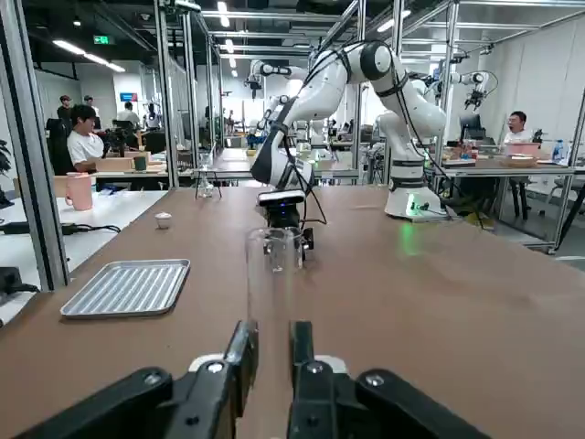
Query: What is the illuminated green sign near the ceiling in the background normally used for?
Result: Indicating an exit
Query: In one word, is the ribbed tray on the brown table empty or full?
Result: Empty
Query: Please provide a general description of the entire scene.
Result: The photograph shows a robotics workspace with a broad brown table, on which a ribbed metallic tray and a small white object rest. A white robotic arm stands at the far side of the table, and the black jaws of a gripper appear at the bottom of the view. Behind them are metal frames, further robotic equipment and several people at workstations.
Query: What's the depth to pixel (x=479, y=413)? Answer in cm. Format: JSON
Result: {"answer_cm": 42}
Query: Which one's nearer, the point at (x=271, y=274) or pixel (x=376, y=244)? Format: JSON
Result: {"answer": "point at (x=271, y=274)"}
